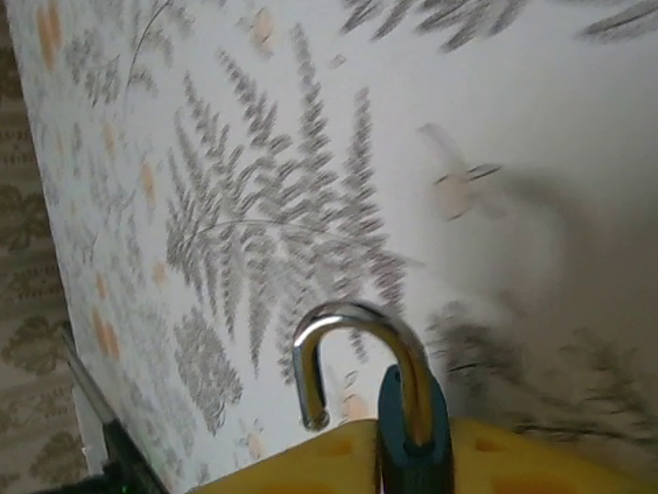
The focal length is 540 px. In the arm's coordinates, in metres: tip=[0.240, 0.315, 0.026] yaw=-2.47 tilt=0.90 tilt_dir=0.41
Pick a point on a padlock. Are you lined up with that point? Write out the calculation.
Padlock: pixel (412, 453)
Spot straight below the gripper: (467, 416)
Gap right in the image ≈ 0.007 m (measured in the arm's xy plane; from this camera angle, the point appears left of the landing spot)
Gap up in the image ≈ 0.004 m
Image right, in the arm's axes = (cos(yaw), sin(yaw)) = (cos(-2.47), sin(-2.47)) = (-0.783, -0.622)
Image up, in the arm's axes = (-sin(yaw), cos(yaw)) = (0.622, -0.783)
Move = gap right × image right + gap up × image up = 0.007 × (-0.783, -0.622) + 0.004 × (0.622, -0.783) = (-0.003, -0.007) m
Target = tip + move = (0.240, 0.315) + (-0.003, -0.007) = (0.237, 0.308) m
Distance to move = √((-0.003)² + (-0.007)²) = 0.008 m
Lined up (within 0.02 m)? 0.008 < 0.02, so yes
